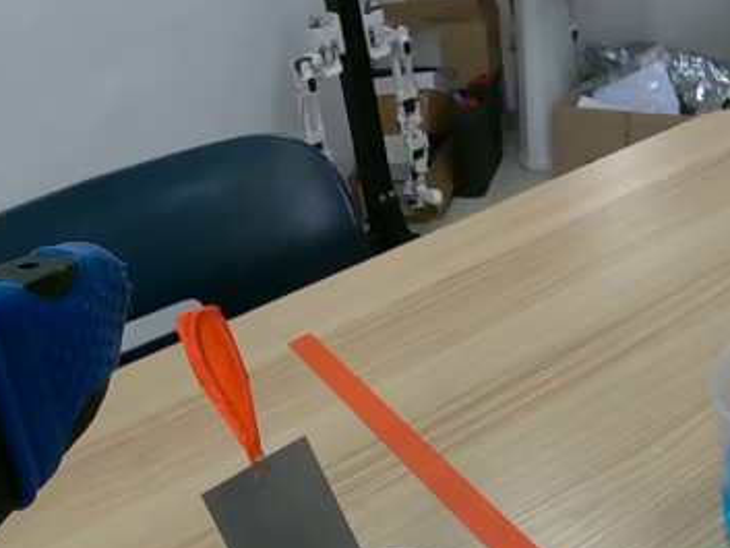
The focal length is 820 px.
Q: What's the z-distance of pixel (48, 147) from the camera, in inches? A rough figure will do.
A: 51 in
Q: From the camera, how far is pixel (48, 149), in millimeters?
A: 1294 mm
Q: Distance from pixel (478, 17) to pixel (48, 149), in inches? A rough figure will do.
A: 62 in
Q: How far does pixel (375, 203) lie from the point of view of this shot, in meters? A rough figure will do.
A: 2.13 m
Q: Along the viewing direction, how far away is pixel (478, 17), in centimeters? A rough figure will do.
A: 248 cm
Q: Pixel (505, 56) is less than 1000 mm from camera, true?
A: no
